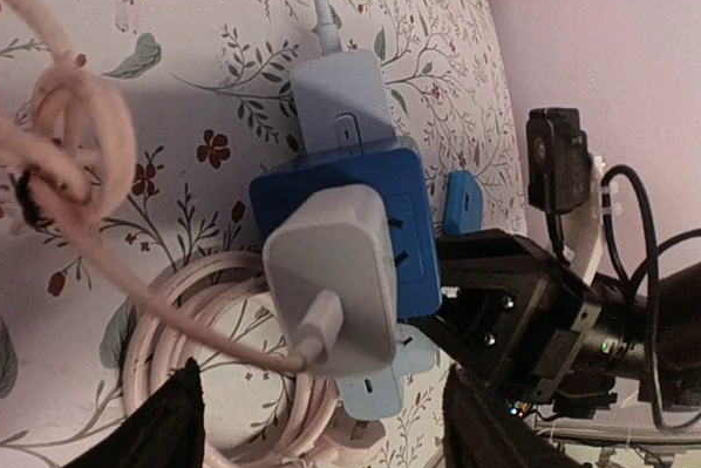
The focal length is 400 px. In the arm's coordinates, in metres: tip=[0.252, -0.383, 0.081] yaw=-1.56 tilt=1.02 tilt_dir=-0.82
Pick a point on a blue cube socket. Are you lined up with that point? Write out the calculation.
Blue cube socket: at (387, 165)
Spot straight below the gripper: (182, 344)
Error right in the picture ≈ 0.030 m
Error up in the picture ≈ 0.063 m
Picture right, in the arm's axes = (cos(yaw), sin(yaw)) = (cos(-1.56), sin(-1.56)) = (0.011, -1.000)
Picture up, in the arm's axes = (-sin(yaw), cos(yaw)) = (1.000, 0.011)
Move = error right · picture right + error up · picture up = 0.030 · (0.011, -1.000) + 0.063 · (1.000, 0.011) = (0.063, -0.029) m
Goal = tip + move = (0.252, -0.383) + (0.063, -0.029) = (0.315, -0.412) m
Length of the move = √(0.063² + (-0.029)²) = 0.069 m
Lined up (within 0.02 m)? 0.069 ≥ 0.02, so no
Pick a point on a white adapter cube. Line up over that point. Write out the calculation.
White adapter cube: at (332, 245)
Spot straight below the gripper: (182, 344)
Error right in the picture ≈ -0.008 m (measured in the arm's xy plane; from this camera angle, the point appears right of the landing spot)
Error up in the picture ≈ 0.037 m
Picture right, in the arm's axes = (cos(yaw), sin(yaw)) = (cos(-1.56), sin(-1.56)) = (0.011, -1.000)
Picture up, in the arm's axes = (-sin(yaw), cos(yaw)) = (1.000, 0.011)
Move = error right · picture right + error up · picture up = -0.008 · (0.011, -1.000) + 0.037 · (1.000, 0.011) = (0.037, 0.008) m
Goal = tip + move = (0.252, -0.383) + (0.037, 0.008) = (0.289, -0.375) m
Length of the move = √(0.037² + 0.008²) = 0.038 m
Lined up already (within 0.02 m)? 0.038 ≥ 0.02, so no
